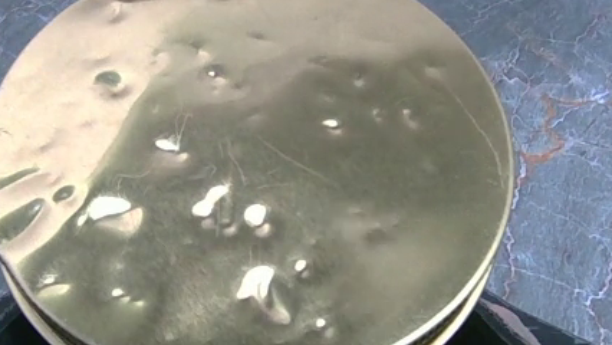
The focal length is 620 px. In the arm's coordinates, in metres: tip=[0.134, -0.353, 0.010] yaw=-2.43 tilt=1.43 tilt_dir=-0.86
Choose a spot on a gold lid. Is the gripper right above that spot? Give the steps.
Gold lid: at (246, 148)
Going straight down, the gripper lands at: (250, 278)
Error right in the image ≈ 0.000 m
Error up in the image ≈ -0.008 m (as if seen from straight overhead; perspective puts the point's pixel above the landing spot)
Image right, in the arm's axes = (cos(yaw), sin(yaw)) = (cos(-2.43), sin(-2.43)) = (-0.757, -0.653)
Image up, in the arm's axes = (-sin(yaw), cos(yaw)) = (0.653, -0.757)
Move = error right × image right + error up × image up = 0.000 × (-0.757, -0.653) + (-0.008) × (0.653, -0.757) = (-0.005, 0.006) m
Target = tip + move = (0.134, -0.353) + (-0.005, 0.006) = (0.129, -0.347) m
Distance to move = √((-0.005)² + 0.006²) = 0.008 m
Lined up (within 0.02 m)? 0.008 < 0.02, so yes
